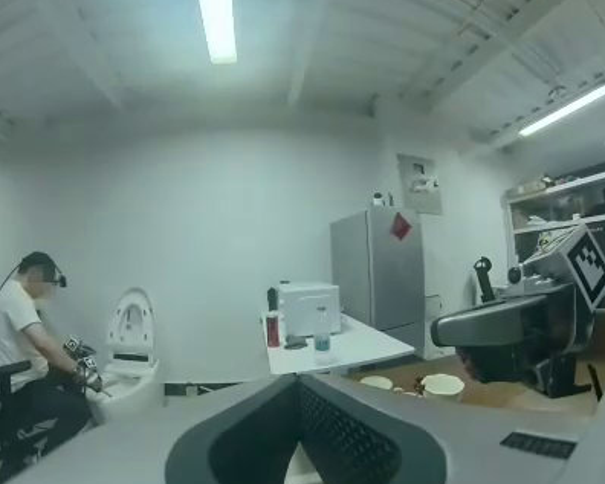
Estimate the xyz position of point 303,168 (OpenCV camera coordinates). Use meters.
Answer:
(0.008, -0.672, 2.066)

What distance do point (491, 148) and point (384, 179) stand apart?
2.064 meters

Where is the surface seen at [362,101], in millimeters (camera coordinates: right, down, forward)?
(677, -1579, 2343)

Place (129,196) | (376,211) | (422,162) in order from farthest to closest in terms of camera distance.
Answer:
(422,162), (129,196), (376,211)

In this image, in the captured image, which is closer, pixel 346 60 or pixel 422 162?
pixel 346 60

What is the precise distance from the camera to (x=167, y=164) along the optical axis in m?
1.831

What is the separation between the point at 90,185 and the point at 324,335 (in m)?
2.377

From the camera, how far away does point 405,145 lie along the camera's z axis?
217.2 centimetres

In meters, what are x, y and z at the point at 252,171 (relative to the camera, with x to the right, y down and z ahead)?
(-0.436, -0.625, 1.976)

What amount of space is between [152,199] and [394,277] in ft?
6.704

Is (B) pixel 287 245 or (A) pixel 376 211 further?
(B) pixel 287 245

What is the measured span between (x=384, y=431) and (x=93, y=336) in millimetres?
2504

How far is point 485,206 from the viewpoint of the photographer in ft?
8.043

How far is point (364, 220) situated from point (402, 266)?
1.392 ft

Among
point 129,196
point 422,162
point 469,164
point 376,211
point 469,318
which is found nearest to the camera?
point 469,318

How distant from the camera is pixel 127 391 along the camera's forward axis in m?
1.024

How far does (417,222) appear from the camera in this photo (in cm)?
164.4

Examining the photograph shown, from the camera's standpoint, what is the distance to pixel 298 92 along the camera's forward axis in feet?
6.504

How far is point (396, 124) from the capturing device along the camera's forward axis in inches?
86.54

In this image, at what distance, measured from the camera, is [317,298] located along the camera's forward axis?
114.8 cm

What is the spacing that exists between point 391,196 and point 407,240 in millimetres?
525

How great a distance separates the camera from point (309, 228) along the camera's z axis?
1.998 metres

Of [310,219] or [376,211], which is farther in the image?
[310,219]
